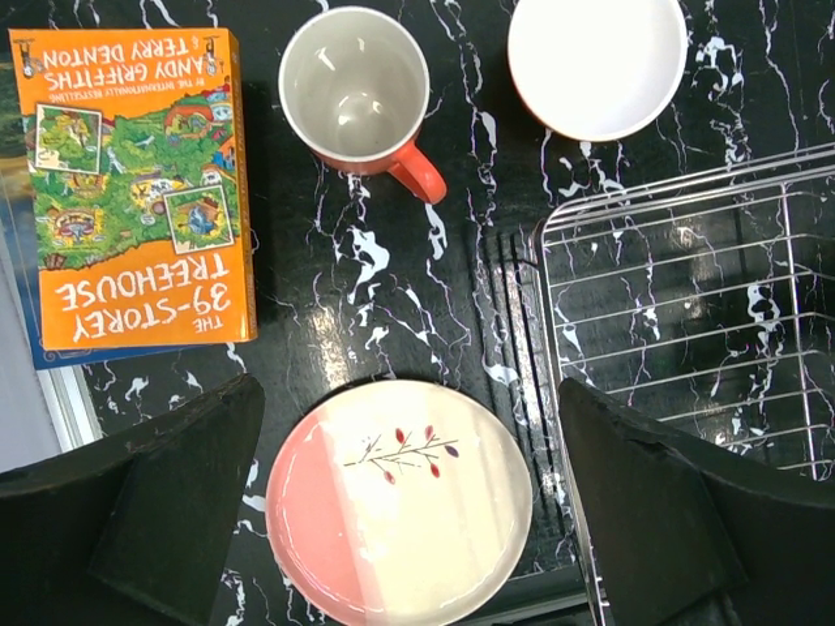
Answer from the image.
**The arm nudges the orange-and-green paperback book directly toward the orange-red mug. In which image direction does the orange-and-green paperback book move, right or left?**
right

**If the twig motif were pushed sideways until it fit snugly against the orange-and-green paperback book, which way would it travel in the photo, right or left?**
left

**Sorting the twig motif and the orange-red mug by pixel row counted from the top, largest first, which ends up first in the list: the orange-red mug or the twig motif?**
the twig motif

